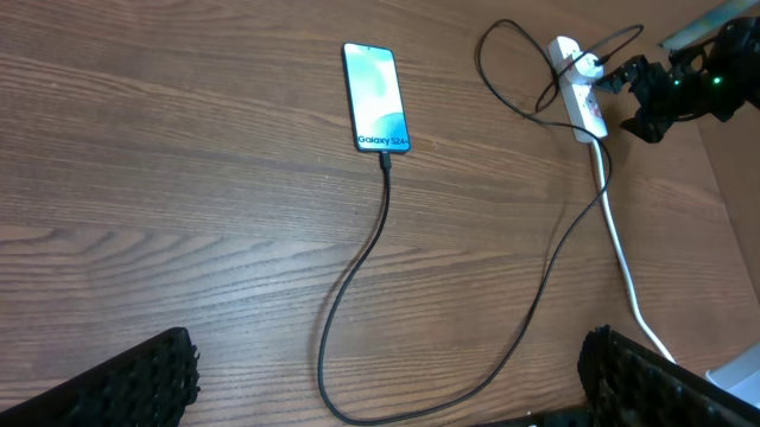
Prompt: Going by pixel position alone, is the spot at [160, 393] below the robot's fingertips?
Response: Yes.

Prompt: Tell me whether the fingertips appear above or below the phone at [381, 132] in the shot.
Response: Below.

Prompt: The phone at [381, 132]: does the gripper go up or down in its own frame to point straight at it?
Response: Down.

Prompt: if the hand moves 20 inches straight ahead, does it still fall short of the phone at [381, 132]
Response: No.

